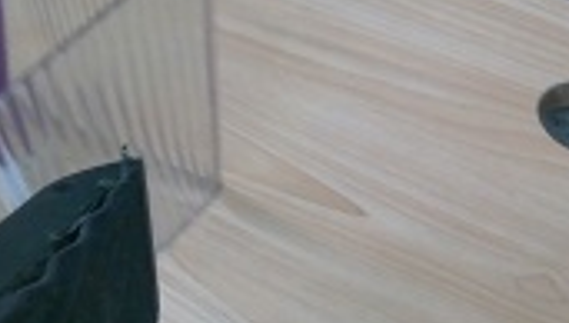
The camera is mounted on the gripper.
<question>Verify: point (178, 138) has smaller depth from the camera than the box at (108, 48).</question>
<answer>no</answer>
<question>Can you tell how far point (514, 188) is from the camera? Measure in inches.</question>
<answer>11.4</answer>
<question>is point (384, 41) behind point (164, 188) depth-wise</question>
<answer>yes</answer>
<question>Point (284, 251) or point (357, 74): which one is farther away from the camera?</question>
<answer>point (357, 74)</answer>
<question>How far is it from point (164, 188) over to point (420, 114)? Measure in inches.</question>
<answer>4.9</answer>
<question>Report the depth value at point (420, 114). Measure in inches.</question>
<answer>12.6</answer>
